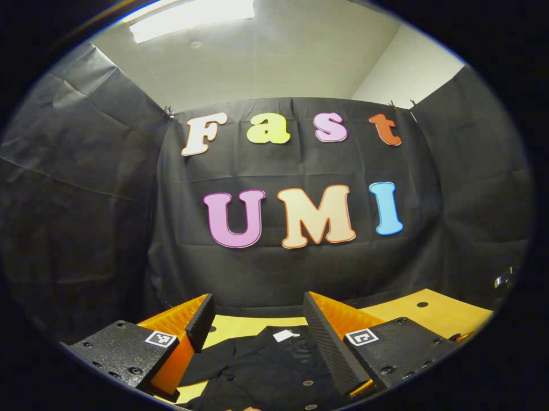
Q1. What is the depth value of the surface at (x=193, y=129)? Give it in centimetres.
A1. 93.7 cm

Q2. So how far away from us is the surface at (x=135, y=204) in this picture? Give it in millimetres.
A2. 686 mm

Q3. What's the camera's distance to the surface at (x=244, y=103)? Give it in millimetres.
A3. 937 mm

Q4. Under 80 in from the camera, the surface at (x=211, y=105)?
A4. yes

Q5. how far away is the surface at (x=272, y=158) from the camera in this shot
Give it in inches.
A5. 33.1 in

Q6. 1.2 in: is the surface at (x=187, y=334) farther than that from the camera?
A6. yes

